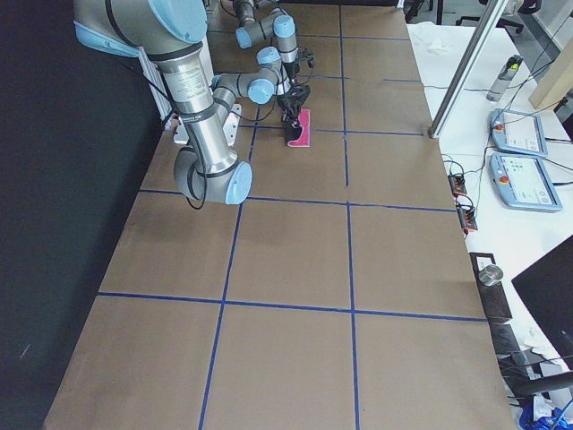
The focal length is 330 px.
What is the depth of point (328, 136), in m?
1.45
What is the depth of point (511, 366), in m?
1.00
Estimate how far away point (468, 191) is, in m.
1.40
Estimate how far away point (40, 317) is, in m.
0.93
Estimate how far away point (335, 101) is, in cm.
158.3
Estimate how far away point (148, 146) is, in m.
1.53
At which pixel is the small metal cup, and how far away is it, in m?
(488, 275), 1.083 m
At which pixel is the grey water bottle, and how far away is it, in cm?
(508, 71), 165.6 cm
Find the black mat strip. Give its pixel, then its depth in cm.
(497, 307), 105.2 cm
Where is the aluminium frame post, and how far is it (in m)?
(466, 79), 1.185 m
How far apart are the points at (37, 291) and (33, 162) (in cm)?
35.1
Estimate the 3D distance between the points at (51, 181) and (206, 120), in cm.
49.9
